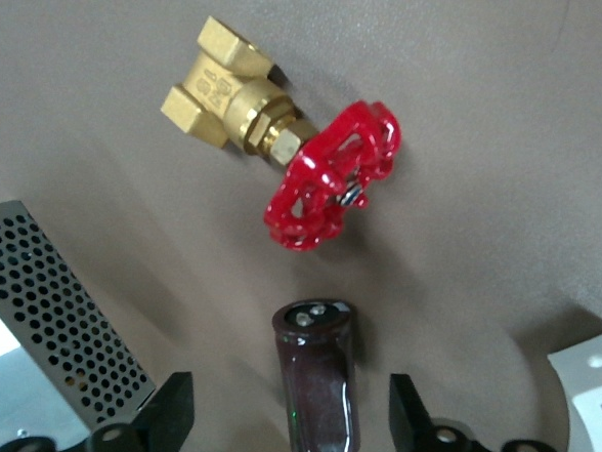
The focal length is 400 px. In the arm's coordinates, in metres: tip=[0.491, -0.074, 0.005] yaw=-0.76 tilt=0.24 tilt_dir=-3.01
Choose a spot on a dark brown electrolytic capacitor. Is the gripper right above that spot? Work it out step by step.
Dark brown electrolytic capacitor: at (316, 385)
Where the gripper would land: (290, 400)
Offset right in the image ≈ 0.014 m
Offset up in the image ≈ 0.019 m
Image right, in the arm's axes = (cos(yaw), sin(yaw)) = (cos(-0.76), sin(-0.76)) = (0.725, -0.689)
Image up, in the arm's axes = (-sin(yaw), cos(yaw)) = (0.689, 0.725)
Move = offset right × image right + offset up × image up = 0.014 × (0.725, -0.689) + 0.019 × (0.689, 0.725) = (0.023, 0.004) m
Target = tip + move = (0.491, -0.074) + (0.023, 0.004) = (0.514, -0.070) m
Distance to move = √(0.023² + 0.004²) = 0.023 m
Lined up (within 0.02 m)? 0.023 ≥ 0.02, so no
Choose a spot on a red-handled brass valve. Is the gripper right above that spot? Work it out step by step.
Red-handled brass valve: at (333, 174)
Where the gripper would land: (290, 400)
Offset right in the image ≈ 0.022 m
Offset up in the image ≈ 0.096 m
Image right, in the arm's axes = (cos(yaw), sin(yaw)) = (cos(-0.76), sin(-0.76)) = (0.725, -0.689)
Image up, in the arm's axes = (-sin(yaw), cos(yaw)) = (0.689, 0.725)
Move = offset right × image right + offset up × image up = 0.022 × (0.725, -0.689) + 0.096 × (0.689, 0.725) = (0.082, 0.054) m
Target = tip + move = (0.491, -0.074) + (0.082, 0.054) = (0.573, -0.020) m
Distance to move = √(0.082² + 0.054²) = 0.098 m
Lined up (within 0.02 m)? 0.098 ≥ 0.02, so no
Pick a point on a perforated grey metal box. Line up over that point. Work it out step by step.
Perforated grey metal box: at (57, 319)
Where the gripper would land: (290, 400)
Offset right in the image ≈ -0.098 m
Offset up in the image ≈ 0.034 m
Image right, in the arm's axes = (cos(yaw), sin(yaw)) = (cos(-0.76), sin(-0.76)) = (0.725, -0.689)
Image up, in the arm's axes = (-sin(yaw), cos(yaw)) = (0.689, 0.725)
Move = offset right × image right + offset up × image up = -0.098 × (0.725, -0.689) + 0.034 × (0.689, 0.725) = (-0.048, 0.092) m
Target = tip + move = (0.491, -0.074) + (-0.048, 0.092) = (0.443, 0.018) m
Distance to move = √((-0.048)² + 0.092²) = 0.104 m
Lined up to begin with (within 0.02 m)? 0.104 ≥ 0.02, so no
